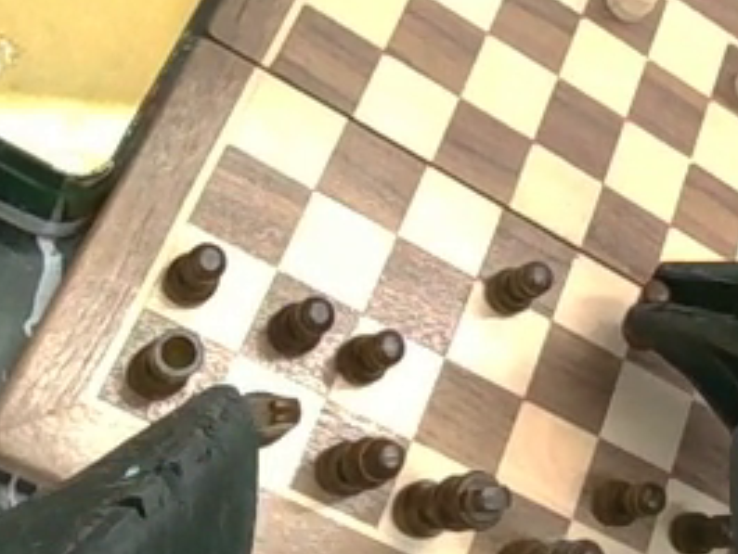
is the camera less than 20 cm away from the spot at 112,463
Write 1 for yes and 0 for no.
1
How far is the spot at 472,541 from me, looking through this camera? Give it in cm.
Approximately 37.8 cm.
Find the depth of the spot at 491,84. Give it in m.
Estimated at 0.424 m.
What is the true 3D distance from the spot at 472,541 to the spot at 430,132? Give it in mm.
Looks like 137 mm.
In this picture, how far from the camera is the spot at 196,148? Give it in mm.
380 mm, roughly.
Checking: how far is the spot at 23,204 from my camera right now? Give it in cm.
It's about 36.1 cm away.
